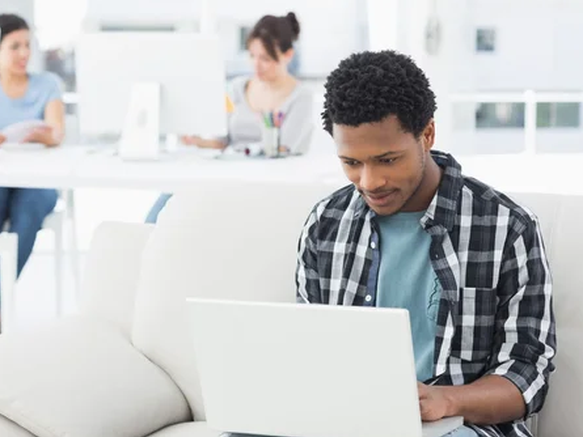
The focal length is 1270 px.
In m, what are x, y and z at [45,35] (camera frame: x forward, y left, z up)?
(6.38, 1.24, 0.92)

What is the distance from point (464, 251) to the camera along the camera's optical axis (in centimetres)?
198

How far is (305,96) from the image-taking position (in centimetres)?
473

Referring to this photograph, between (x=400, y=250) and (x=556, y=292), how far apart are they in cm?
31

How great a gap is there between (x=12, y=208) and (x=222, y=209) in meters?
2.59

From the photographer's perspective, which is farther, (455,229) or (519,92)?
(519,92)

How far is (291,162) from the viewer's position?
13.6 ft

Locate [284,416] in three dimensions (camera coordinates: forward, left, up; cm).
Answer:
(174, 1, -27)

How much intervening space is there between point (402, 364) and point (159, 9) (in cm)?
503

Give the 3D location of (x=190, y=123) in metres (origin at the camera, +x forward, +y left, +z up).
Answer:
(4.30, 0.34, 0.32)

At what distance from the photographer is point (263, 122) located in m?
4.37

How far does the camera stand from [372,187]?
1955 millimetres

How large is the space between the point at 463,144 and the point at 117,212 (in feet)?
7.15

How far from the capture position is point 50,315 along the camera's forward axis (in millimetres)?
5068

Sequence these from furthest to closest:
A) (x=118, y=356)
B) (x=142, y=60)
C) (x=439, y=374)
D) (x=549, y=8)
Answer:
(x=549, y=8) → (x=142, y=60) → (x=118, y=356) → (x=439, y=374)

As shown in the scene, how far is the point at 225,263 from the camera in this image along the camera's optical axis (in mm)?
2339

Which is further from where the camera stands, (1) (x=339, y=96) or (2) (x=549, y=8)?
(2) (x=549, y=8)

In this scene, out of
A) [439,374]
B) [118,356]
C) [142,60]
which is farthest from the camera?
[142,60]

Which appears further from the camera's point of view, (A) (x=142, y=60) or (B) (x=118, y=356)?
(A) (x=142, y=60)

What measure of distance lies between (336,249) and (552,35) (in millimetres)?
4049

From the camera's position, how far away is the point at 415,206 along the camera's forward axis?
204cm

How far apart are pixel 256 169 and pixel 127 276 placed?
161 cm

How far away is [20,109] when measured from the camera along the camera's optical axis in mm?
4966
